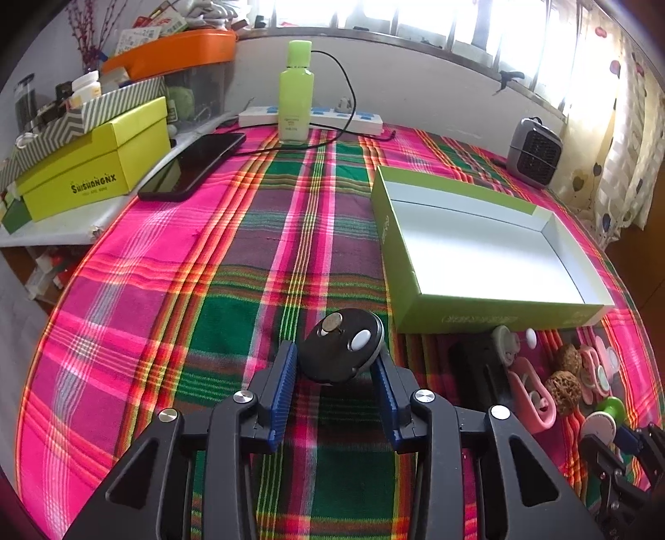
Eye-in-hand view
Q1. Can you tell how far the open green box located at column 477, row 249 is from the camera in cm?
A1. Roughly 20.0 cm.

Q2. How much distance separates the camera from point column 315, row 155 in cm?
A2. Roughly 29.4 cm.

Q3. depth of the round black disc located at column 340, row 346
I need it in cm.
A3. Roughly 10.5 cm.

Q4. How far away does point column 306, row 352 sit from the point where this was shot in cm?
A4. Roughly 11.4 cm.

